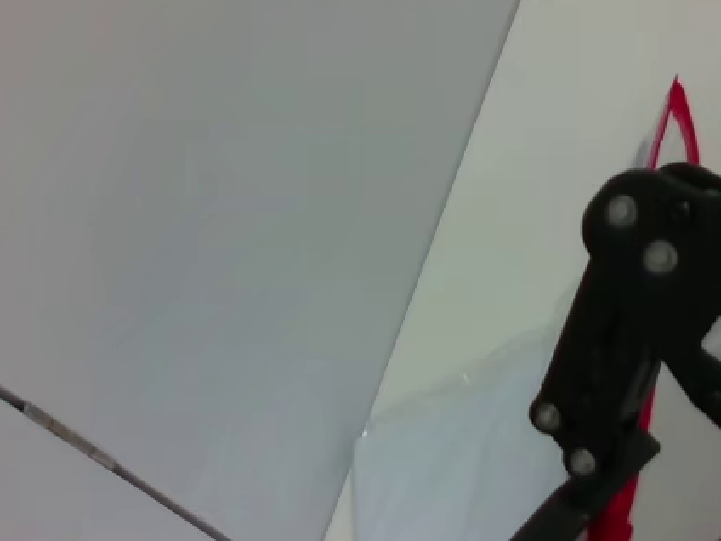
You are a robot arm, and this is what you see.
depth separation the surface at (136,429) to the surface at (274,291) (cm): 6.6
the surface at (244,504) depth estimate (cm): 45.2
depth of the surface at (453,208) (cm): 58.9
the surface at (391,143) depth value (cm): 55.4
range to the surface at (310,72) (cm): 51.0
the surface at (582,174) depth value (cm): 53.9
